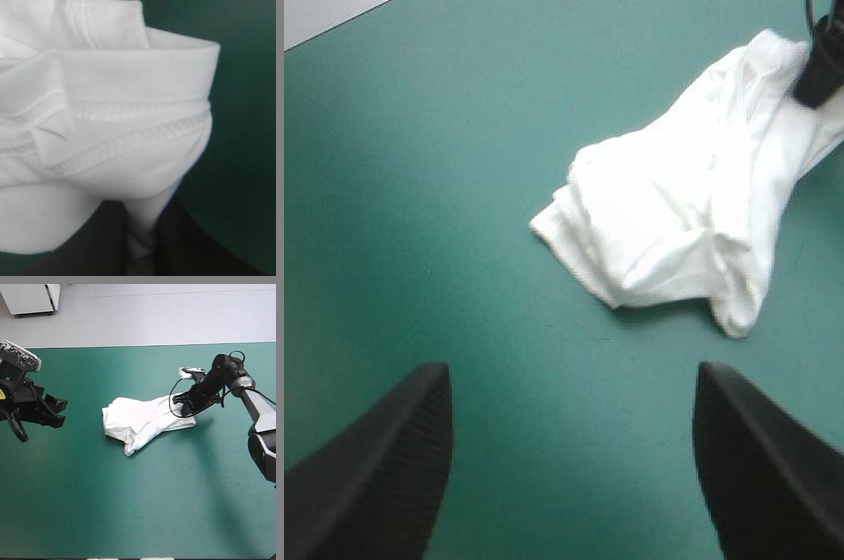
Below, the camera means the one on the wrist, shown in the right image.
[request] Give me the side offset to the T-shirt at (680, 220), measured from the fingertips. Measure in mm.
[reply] 88 right
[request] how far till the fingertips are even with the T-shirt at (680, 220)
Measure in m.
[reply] 0.331
